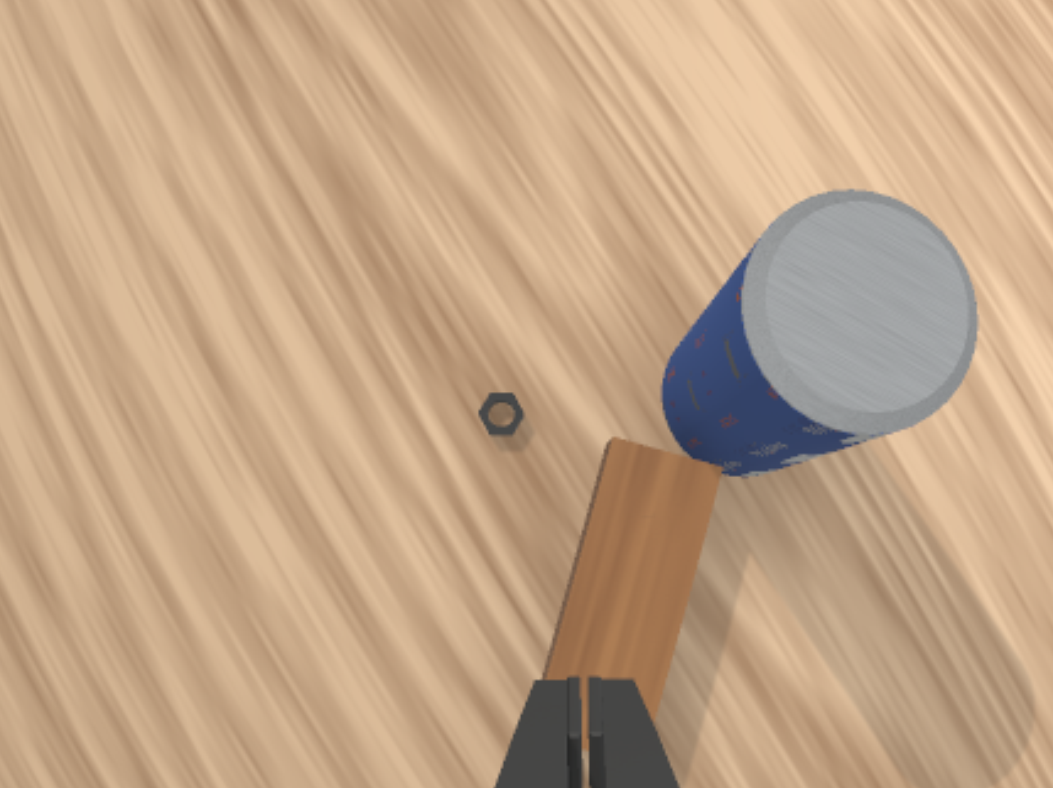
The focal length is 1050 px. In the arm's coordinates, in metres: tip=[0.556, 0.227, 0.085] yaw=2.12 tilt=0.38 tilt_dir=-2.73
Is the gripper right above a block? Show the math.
Block: at (634, 570)
Spot straight below the gripper: (551, 625)
Gap right in the picture ≈ 0.024 m
Gap up in the picture ≈ 0.018 m
Picture right, in the arm's axes = (cos(yaw), sin(yaw)) = (cos(2.12), sin(2.12)) = (-0.522, 0.853)
Picture up, in the arm's axes = (-sin(yaw), cos(yaw)) = (-0.853, -0.522)
Move = gap right × picture right + gap up × picture up = 0.024 × (-0.522, 0.853) + 0.018 × (-0.853, -0.522) = (-0.028, 0.011) m
New position = tip + move = (0.556, 0.227) + (-0.028, 0.011) = (0.528, 0.238) m
Distance to move = √((-0.028)² + 0.011²) = 0.030 m
Lined up (within 0.02 m)? 0.030 ≥ 0.02, so no
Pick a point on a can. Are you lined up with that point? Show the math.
Can: at (823, 337)
Spot straight below the gripper: (551, 625)
Gap right in the picture ≈ 0.052 m
Gap up in the picture ≈ 0.066 m
Picture right, in the arm's axes = (cos(yaw), sin(yaw)) = (cos(2.12), sin(2.12)) = (-0.522, 0.853)
Picture up, in the arm's axes = (-sin(yaw), cos(yaw)) = (-0.853, -0.522)
Move = gap right × picture right + gap up × picture up = 0.052 × (-0.522, 0.853) + 0.066 × (-0.853, -0.522) = (-0.083, 0.010) m
New position = tip + move = (0.556, 0.227) + (-0.083, 0.010) = (0.473, 0.237) m
Distance to move = √((-0.083)² + 0.010²) = 0.084 m
Lined up (within 0.02 m)? 0.084 ≥ 0.02, so no
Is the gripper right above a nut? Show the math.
Nut: at (501, 398)
Spot straight below the gripper: (551, 625)
Gap right in the picture ≈ -0.014 m
Gap up in the picture ≈ 0.072 m
Picture right, in the arm's axes = (cos(yaw), sin(yaw)) = (cos(2.12), sin(2.12)) = (-0.522, 0.853)
Picture up, in the arm's axes = (-sin(yaw), cos(yaw)) = (-0.853, -0.522)
Move = gap right × picture right + gap up × picture up = -0.014 × (-0.522, 0.853) + 0.072 × (-0.853, -0.522) = (-0.054, -0.050) m
New position = tip + move = (0.556, 0.227) + (-0.054, -0.050) = (0.502, 0.177) m
Distance to move = √((-0.054)² + (-0.050)²) = 0.074 m
Lined up (within 0.02 m)? 0.074 ≥ 0.02, so no
